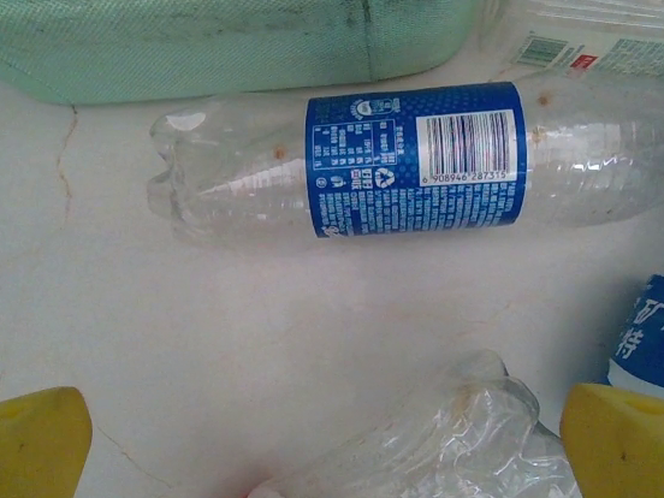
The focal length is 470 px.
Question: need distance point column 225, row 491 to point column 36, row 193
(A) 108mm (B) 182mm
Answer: (B) 182mm

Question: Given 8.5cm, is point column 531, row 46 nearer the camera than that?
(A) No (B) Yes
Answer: (A) No

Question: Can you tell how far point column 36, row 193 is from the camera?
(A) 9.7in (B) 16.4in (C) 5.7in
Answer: (A) 9.7in

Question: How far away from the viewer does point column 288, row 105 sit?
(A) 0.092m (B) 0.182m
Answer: (B) 0.182m

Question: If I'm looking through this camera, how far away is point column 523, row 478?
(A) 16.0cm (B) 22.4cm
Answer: (A) 16.0cm

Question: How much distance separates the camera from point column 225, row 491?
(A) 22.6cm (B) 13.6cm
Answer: (A) 22.6cm

